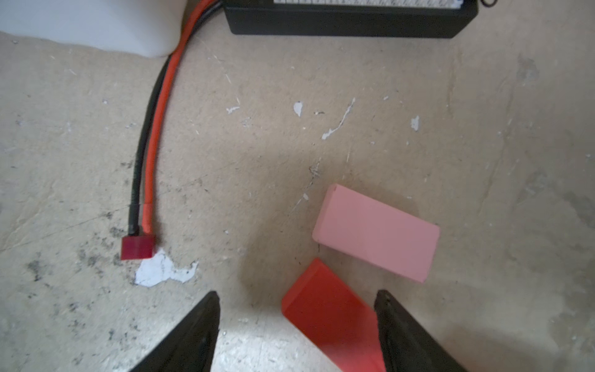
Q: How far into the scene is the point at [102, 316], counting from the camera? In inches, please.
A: 4.2 in.
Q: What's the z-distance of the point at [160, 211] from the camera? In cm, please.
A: 11.2 cm.
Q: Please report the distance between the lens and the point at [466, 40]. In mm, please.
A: 134 mm.
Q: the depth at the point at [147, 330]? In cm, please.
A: 10.8 cm.
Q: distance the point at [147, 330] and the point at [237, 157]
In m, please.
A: 0.097 m.
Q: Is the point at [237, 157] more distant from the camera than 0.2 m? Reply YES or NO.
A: NO.
